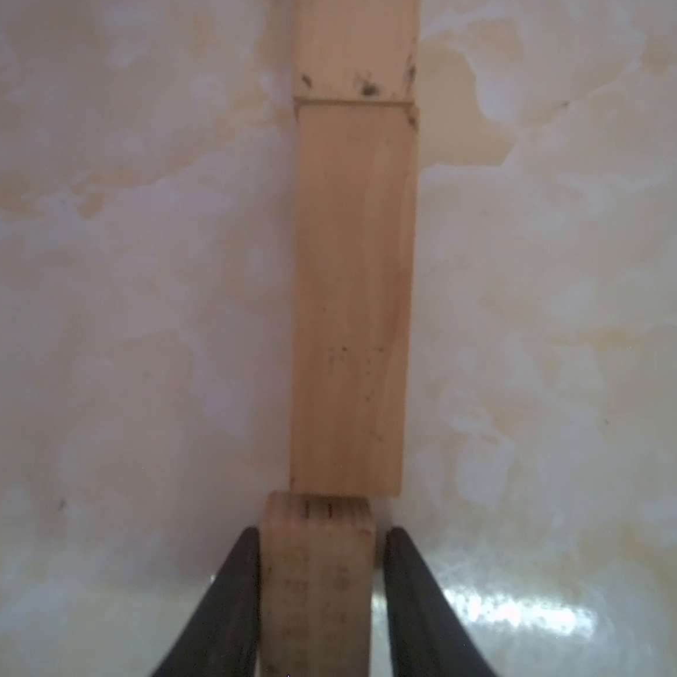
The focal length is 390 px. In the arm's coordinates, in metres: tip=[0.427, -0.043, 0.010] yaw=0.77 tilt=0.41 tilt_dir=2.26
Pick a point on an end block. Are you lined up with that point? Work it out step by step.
End block: at (317, 582)
Spot straight below the gripper: (326, 546)
Gap right in the picture ≈ -0.001 m
Gap up in the picture ≈ 0.003 m
Picture right, in the arm's axes = (cos(yaw), sin(yaw)) = (cos(0.77), sin(0.77)) = (0.718, 0.696)
Picture up, in the arm's axes = (-sin(yaw), cos(yaw)) = (-0.696, 0.718)
Move = gap right · picture right + gap up · picture up = -0.001 · (0.718, 0.696) + 0.003 · (-0.696, 0.718) = (-0.003, 0.001) m
New position = tip + move = (0.427, -0.043) + (-0.003, 0.001) = (0.424, -0.042) m
Length of the move = √((-0.003)² + 0.001²) = 0.003 m
Lined up (within 0.02 m)? 0.003 < 0.02, so yes
